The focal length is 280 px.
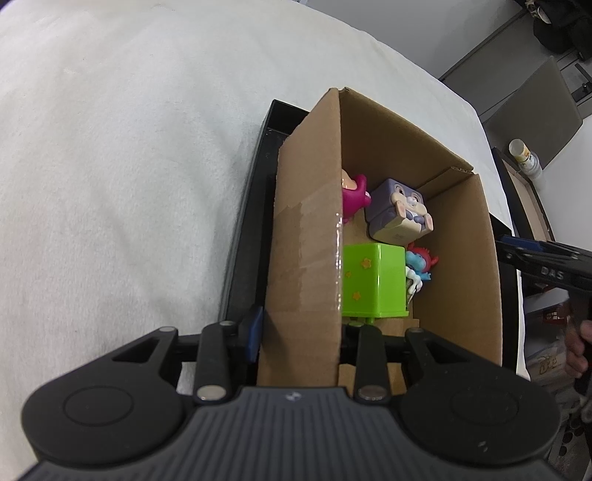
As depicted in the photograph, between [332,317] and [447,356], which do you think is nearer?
[447,356]

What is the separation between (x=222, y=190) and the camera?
0.20 meters

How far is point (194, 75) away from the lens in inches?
9.02

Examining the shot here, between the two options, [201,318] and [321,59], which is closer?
[201,318]

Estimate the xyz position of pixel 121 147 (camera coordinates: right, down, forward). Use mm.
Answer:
(-135, -79, 176)

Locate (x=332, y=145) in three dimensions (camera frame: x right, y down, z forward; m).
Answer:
(0.019, -0.046, 0.119)

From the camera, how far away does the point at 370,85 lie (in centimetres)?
35.2

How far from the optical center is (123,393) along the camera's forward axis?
2.07 inches

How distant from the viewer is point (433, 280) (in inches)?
8.62

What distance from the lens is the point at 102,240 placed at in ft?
0.50

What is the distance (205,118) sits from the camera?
0.711 feet

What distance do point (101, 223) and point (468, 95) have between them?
1576 mm

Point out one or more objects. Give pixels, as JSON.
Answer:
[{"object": "pale bag", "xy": [547, 364]}]

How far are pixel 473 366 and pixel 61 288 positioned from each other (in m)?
0.21

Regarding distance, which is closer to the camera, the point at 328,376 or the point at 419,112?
the point at 328,376

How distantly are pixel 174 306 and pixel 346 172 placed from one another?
0.16 meters

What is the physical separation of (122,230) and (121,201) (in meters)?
0.02

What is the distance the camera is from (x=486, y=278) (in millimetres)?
170
